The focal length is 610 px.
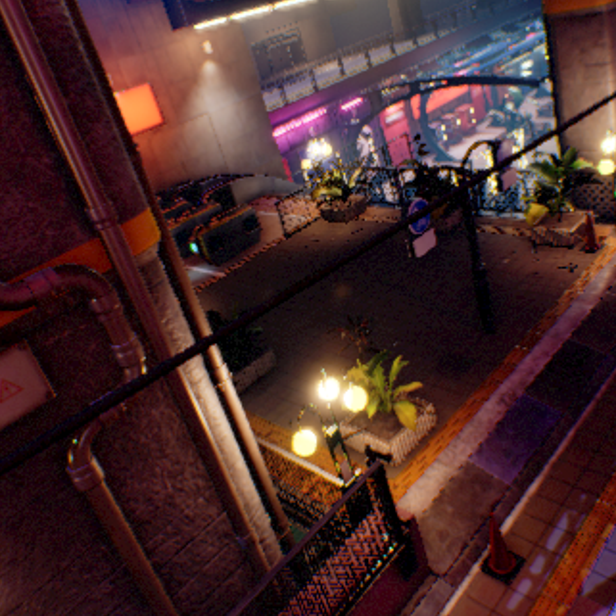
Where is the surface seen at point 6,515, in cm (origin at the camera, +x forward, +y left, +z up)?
(559, 257, -175)

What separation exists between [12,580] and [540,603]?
534 cm

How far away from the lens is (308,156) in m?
34.9

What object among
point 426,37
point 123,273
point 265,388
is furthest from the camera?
point 426,37

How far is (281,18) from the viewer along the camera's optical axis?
2249 inches

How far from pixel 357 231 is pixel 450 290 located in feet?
16.2

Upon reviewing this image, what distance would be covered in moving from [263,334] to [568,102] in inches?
341

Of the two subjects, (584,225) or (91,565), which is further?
(584,225)

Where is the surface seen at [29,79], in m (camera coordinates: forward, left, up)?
(4.77, 2.14, 1.79)

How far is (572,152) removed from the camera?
1265 centimetres

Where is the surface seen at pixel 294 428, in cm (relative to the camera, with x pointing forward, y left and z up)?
(1046, 19, -197)

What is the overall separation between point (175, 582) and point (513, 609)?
370 cm

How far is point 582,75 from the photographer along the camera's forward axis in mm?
12840

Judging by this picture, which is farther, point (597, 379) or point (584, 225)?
point (584, 225)

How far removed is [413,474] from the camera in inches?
345

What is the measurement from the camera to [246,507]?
747 centimetres

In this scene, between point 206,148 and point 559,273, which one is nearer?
point 559,273

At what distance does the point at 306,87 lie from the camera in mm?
44233

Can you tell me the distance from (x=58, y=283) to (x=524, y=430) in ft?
22.1

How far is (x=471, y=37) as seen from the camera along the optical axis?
43.5 metres

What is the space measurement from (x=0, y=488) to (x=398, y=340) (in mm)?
7737

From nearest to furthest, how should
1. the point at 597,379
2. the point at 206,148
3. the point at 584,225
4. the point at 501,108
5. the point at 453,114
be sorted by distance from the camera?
the point at 597,379, the point at 584,225, the point at 206,148, the point at 501,108, the point at 453,114

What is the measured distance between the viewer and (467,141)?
43008 mm
